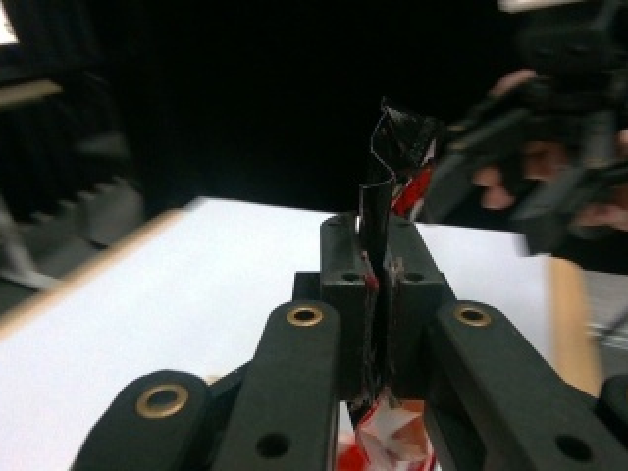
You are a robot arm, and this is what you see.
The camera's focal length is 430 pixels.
[request] Quick one: depth of the spot at pixel (110,156) in inches? Just the number.
[reply] 63.9
[request] what is distance between the spot at pixel (362,318) and the spot at pixel (24,97)
(Unit: inches) Just the number.
[reply] 53.9
[request] What's the camera depth reading for the spot at pixel (71,73) in inches? Just the number.
[reply] 47.7
